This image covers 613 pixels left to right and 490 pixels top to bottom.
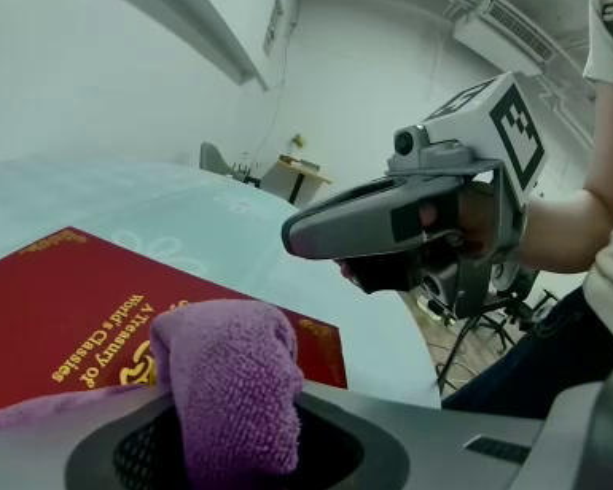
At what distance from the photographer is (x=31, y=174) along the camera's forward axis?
0.292 m

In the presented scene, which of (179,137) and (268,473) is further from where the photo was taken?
(179,137)

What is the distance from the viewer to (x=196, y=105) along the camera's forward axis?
4.313 ft

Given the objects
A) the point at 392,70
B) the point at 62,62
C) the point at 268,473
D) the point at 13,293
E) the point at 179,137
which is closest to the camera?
the point at 268,473

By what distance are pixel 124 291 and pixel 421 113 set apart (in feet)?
11.411

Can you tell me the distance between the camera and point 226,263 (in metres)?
0.312

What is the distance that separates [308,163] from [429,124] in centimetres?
282.4

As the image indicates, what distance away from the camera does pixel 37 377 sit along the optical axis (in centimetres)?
5.5

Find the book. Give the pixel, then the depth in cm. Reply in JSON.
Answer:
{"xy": [34, 309], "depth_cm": 7.9}

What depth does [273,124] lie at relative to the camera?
2.774 m

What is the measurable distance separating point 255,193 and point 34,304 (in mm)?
659

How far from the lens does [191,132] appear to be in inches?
54.26

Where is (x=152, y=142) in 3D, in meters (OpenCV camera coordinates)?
(-0.732, -0.540, 0.985)

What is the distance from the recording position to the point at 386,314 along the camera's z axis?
1.243 feet

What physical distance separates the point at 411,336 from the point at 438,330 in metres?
2.577

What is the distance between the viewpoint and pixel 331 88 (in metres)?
2.678

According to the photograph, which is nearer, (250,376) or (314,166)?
(250,376)

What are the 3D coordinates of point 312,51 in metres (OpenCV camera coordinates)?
(0.219, -2.272, 2.529)

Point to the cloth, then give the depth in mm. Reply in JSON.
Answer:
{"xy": [228, 398], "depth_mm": 62}
